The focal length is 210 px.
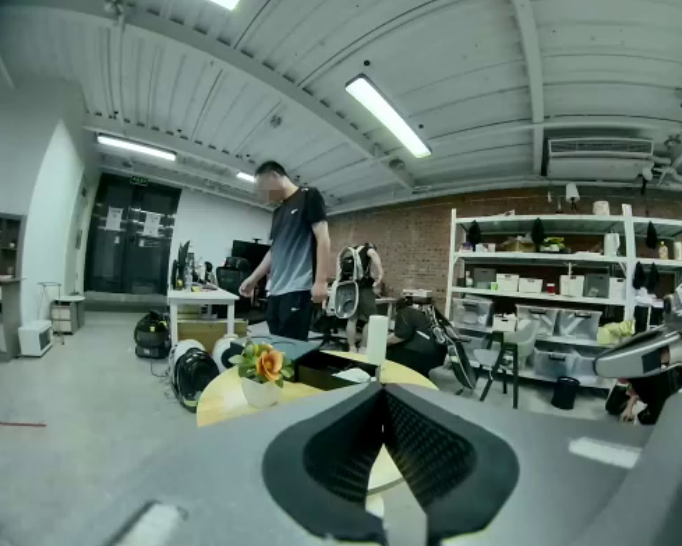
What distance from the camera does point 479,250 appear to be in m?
2.244

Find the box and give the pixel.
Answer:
(332, 373)

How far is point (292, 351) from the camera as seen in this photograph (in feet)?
1.948

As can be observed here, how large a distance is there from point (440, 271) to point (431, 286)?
283 millimetres

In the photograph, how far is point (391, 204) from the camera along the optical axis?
12.948ft

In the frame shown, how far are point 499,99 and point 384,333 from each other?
8.089 feet

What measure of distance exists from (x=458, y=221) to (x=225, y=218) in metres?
4.978

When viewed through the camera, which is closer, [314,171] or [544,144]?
[544,144]

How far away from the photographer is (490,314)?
1.968 meters

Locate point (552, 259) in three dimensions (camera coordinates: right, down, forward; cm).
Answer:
(213.7, -16.6, 149.9)

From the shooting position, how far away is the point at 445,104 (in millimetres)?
1689

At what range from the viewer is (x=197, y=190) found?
4.378m

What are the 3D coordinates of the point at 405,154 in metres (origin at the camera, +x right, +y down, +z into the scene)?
(0.894, -1.769, 2.780)

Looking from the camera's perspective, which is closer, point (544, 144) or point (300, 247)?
point (300, 247)

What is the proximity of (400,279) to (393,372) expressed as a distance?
308.1cm

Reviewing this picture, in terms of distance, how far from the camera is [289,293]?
126.6cm

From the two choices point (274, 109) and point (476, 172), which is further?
point (476, 172)

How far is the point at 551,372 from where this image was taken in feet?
4.567
